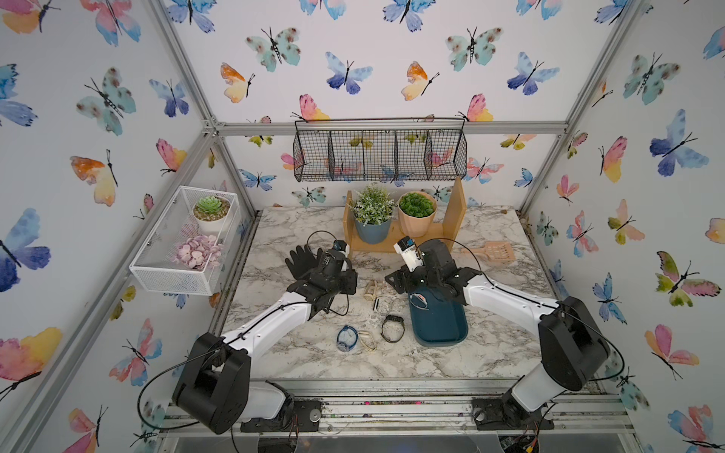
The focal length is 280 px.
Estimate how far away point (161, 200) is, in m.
0.718
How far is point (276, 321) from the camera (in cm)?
52.4
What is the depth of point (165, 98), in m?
0.768
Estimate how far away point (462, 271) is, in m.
0.660
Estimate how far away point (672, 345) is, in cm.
63.6
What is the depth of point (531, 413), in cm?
63.3
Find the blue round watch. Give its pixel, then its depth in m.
(347, 336), 0.890 m
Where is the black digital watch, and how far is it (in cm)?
(394, 317), 87.4 cm
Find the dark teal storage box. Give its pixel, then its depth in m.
(448, 326), 0.904 m
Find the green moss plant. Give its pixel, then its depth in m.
(415, 204), 0.981 m
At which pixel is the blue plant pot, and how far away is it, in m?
(374, 234), 1.044 m
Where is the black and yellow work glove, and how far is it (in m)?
(301, 262), 1.054 m
